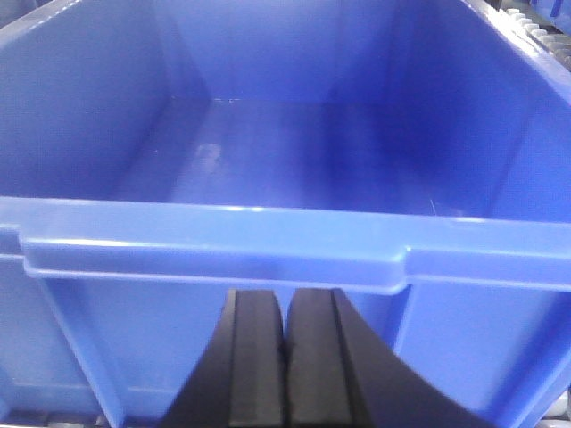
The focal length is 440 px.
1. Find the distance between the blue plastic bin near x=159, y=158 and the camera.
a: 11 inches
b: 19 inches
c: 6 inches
b: 19 inches
